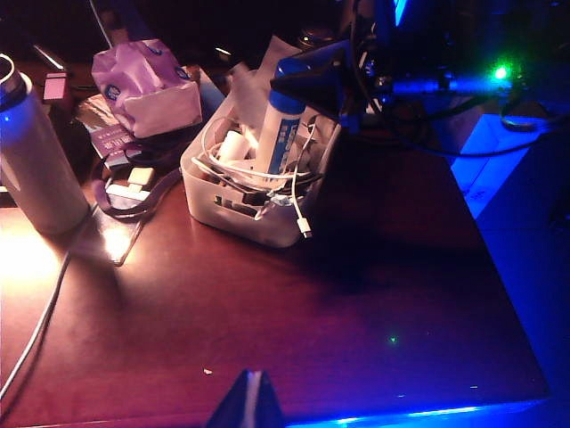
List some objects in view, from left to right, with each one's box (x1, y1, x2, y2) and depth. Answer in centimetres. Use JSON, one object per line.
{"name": "white plastic basket", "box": [181, 94, 341, 248], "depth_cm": 46.7}
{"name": "white charging cable", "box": [201, 117, 295, 180], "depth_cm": 48.4}

